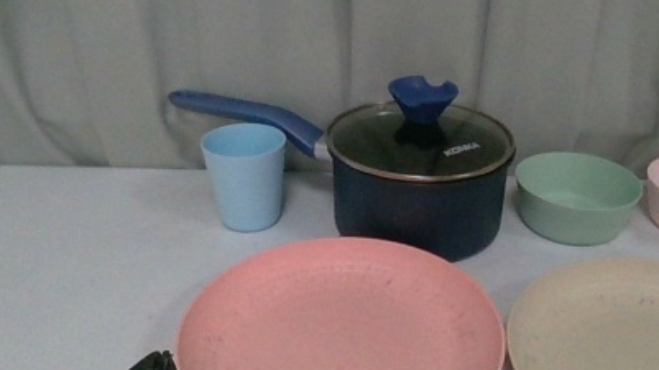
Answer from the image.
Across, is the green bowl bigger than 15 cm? no
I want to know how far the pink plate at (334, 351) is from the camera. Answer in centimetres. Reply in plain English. It's 47.5 cm away.
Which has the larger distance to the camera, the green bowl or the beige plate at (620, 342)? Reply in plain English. Farther: the green bowl
